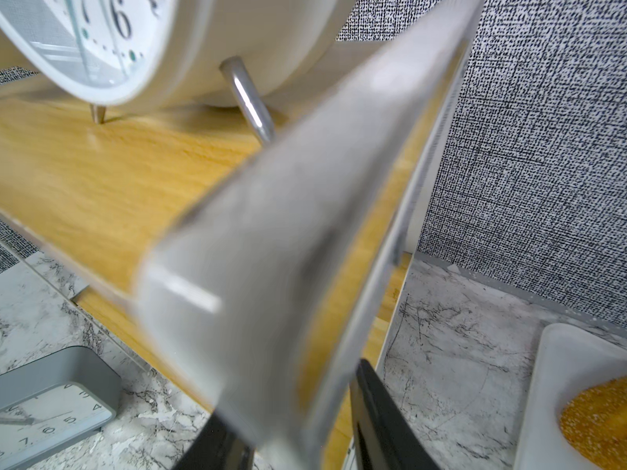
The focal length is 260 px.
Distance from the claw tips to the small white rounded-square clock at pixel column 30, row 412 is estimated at 37.2 cm.
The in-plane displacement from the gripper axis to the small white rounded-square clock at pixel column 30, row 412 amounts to 29.4 cm to the left and 20.2 cm down.
